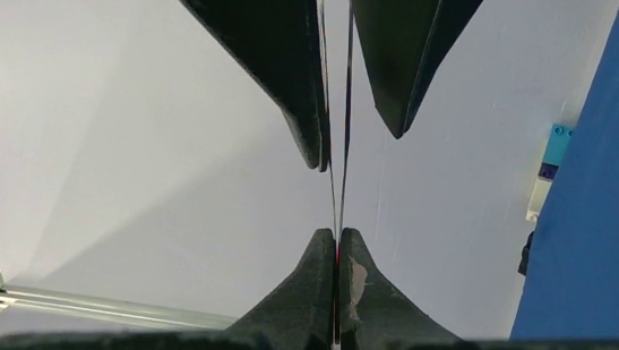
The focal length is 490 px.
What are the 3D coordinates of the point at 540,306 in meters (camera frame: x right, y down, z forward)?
(0.300, 0.171, 0.612)

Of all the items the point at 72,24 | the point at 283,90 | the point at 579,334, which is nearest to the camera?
the point at 283,90

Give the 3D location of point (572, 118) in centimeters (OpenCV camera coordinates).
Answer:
(33.2, -7.2, 59.3)

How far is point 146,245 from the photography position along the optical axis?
2.740ft

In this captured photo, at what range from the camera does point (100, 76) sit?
69.0 centimetres

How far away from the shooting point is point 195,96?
0.680 m

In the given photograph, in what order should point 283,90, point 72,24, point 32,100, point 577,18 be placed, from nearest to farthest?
point 283,90
point 577,18
point 72,24
point 32,100

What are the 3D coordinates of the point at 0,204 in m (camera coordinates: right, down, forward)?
(-0.513, 0.049, 0.849)

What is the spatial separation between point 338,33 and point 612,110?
320mm

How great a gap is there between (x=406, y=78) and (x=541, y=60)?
0.521m

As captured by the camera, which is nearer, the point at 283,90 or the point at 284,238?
the point at 283,90

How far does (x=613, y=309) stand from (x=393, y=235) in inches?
13.66

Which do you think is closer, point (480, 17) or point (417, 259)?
point (480, 17)

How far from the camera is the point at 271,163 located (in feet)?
2.332

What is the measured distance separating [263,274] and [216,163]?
8.40 inches

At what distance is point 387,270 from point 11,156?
613 mm

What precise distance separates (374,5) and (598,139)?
18.31 inches

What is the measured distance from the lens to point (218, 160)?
724 mm

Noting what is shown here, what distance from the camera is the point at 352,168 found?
0.691m

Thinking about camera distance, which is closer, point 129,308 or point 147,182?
point 147,182

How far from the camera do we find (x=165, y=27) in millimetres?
637

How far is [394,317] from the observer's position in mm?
79

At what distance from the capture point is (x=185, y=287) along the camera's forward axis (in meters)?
0.869
